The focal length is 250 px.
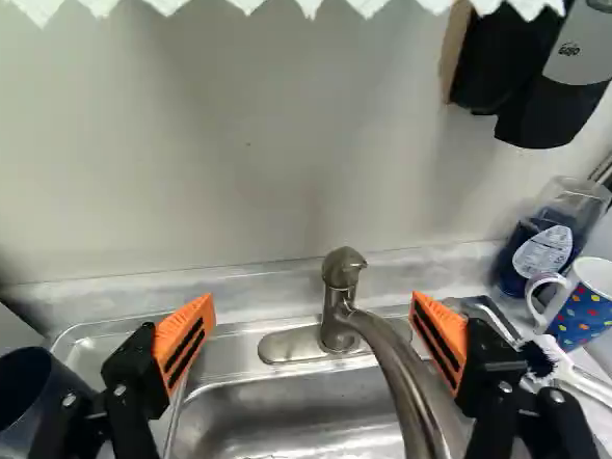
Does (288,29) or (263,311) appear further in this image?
(263,311)

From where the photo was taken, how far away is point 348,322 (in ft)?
0.914

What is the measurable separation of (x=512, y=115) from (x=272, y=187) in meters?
0.276

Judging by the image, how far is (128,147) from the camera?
11.96 inches

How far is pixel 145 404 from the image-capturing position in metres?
0.107

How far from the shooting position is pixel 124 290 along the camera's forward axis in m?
0.409

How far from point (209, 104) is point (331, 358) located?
39.1 centimetres

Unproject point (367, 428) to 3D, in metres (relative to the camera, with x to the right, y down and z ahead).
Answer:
(0.120, 0.390, 0.465)

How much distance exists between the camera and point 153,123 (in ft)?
0.952

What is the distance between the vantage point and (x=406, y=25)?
261 mm

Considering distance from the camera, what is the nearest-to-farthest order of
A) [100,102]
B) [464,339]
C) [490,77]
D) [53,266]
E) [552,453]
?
1. [552,453]
2. [464,339]
3. [490,77]
4. [100,102]
5. [53,266]

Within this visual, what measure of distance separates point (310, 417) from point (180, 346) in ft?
1.420

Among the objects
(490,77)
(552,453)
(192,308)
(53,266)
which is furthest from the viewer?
(53,266)

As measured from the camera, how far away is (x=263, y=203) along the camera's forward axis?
36.7 cm

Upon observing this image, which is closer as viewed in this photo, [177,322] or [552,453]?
[552,453]

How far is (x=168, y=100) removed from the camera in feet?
0.913

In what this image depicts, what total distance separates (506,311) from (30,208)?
0.780 meters

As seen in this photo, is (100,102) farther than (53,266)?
No

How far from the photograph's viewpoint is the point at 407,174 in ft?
1.188

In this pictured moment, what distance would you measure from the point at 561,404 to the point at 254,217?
35.3cm

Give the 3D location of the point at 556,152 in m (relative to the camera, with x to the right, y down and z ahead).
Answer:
(0.375, -0.116, 0.364)

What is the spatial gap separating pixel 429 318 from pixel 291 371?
30.4cm

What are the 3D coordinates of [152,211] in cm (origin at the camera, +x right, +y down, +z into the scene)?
(-21.8, -2.5, 35.7)
